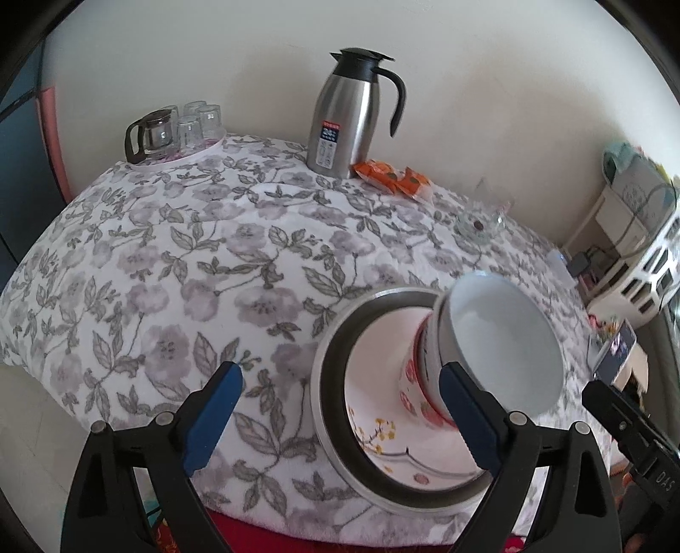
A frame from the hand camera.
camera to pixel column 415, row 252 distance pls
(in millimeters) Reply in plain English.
About 402 mm from the camera.

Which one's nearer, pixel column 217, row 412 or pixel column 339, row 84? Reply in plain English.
Should be pixel column 217, row 412.

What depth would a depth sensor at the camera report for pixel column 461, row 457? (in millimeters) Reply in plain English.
Around 184 mm.

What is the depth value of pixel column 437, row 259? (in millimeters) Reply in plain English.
Roughly 404 mm.

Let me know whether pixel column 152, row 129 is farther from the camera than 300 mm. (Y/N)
Y.

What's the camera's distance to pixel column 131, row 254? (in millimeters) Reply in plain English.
Depth: 291 mm.

